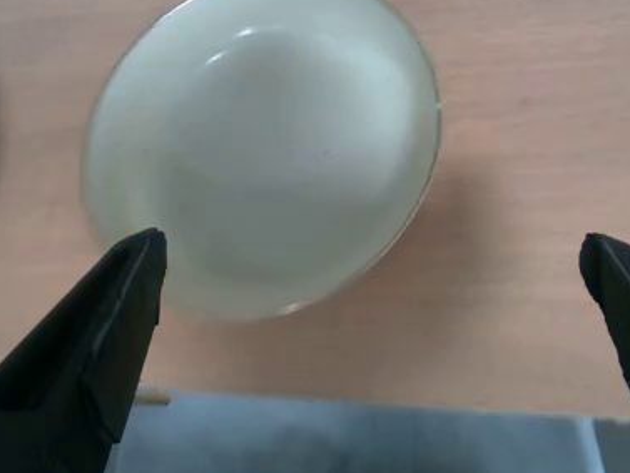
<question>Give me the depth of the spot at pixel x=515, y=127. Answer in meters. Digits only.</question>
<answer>0.222</answer>
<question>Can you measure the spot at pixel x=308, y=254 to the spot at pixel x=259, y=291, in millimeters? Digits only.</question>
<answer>24</answer>
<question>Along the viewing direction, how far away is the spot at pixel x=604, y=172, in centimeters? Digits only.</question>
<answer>20.6</answer>
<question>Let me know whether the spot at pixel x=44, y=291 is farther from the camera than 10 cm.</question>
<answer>yep</answer>
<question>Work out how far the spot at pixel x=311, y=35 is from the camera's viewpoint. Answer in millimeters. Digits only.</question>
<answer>245</answer>
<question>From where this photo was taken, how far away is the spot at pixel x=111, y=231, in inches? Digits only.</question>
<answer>9.4</answer>
